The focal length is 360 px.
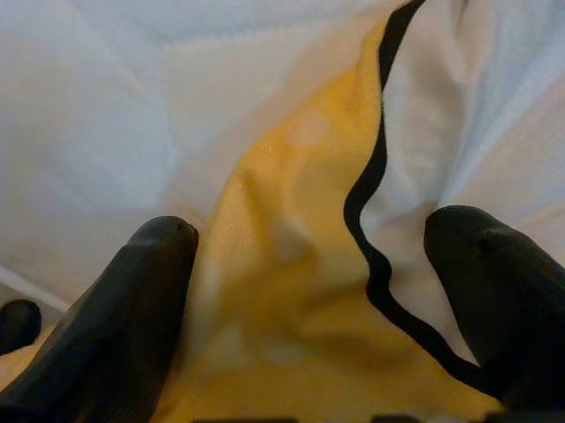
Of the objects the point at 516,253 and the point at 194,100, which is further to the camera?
the point at 194,100

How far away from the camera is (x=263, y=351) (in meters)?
0.086

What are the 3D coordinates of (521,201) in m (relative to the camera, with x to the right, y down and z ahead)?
(0.066, -0.003, 0.099)

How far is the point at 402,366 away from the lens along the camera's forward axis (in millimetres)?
90

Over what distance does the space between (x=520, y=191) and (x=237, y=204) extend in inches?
3.06

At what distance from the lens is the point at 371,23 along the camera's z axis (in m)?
0.090

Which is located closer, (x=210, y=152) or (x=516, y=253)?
(x=516, y=253)

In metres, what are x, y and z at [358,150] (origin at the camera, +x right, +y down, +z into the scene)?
(0.019, -0.015, 0.088)

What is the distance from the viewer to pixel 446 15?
0.085 m

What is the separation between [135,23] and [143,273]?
6.4 centimetres

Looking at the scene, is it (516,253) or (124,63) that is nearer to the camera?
(516,253)

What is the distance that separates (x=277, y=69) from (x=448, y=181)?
0.182ft

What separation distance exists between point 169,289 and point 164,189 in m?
0.037

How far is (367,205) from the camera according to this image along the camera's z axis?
92 millimetres

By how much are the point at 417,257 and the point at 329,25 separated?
0.218ft

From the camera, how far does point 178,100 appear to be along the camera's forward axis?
97mm

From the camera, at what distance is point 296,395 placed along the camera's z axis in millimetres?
85

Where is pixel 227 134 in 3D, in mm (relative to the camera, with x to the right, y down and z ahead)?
(-15, -21, 98)

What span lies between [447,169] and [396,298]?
37mm

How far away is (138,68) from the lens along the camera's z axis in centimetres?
9.4

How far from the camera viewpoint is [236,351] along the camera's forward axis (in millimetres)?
84
